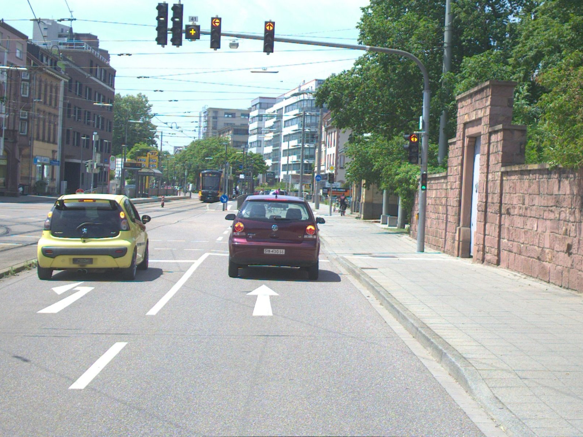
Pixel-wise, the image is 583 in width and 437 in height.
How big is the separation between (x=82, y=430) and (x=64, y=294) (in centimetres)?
1013

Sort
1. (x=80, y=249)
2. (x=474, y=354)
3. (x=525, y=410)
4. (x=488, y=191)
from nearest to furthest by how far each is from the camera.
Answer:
(x=525, y=410)
(x=474, y=354)
(x=80, y=249)
(x=488, y=191)

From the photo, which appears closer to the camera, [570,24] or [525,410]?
[525,410]

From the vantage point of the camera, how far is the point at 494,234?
86.3 feet

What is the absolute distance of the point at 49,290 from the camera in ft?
61.2

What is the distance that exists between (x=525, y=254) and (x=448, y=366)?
41.0ft

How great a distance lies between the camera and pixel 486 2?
44.6 meters

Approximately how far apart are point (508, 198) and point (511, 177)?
448mm

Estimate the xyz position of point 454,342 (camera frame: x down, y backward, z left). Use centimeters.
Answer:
(118, -1200, -157)

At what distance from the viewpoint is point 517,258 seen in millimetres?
24233

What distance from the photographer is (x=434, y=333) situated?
500 inches

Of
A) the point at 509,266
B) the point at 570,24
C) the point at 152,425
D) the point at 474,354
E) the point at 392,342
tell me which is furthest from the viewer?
the point at 570,24

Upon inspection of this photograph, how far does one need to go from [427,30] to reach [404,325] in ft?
91.7

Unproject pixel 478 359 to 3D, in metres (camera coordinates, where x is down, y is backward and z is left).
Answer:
(1.21, -10.77, -1.62)

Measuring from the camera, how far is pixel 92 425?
27.1 feet

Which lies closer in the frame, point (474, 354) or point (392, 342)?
point (474, 354)

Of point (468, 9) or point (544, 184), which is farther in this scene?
point (468, 9)

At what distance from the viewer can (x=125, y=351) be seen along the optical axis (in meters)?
11.9

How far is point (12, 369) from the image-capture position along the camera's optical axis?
10.7m

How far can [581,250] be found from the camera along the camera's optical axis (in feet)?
61.9

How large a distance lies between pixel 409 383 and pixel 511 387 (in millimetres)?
926

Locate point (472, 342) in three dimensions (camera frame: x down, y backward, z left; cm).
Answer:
(118, -1194, -173)

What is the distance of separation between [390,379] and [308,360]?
1216mm
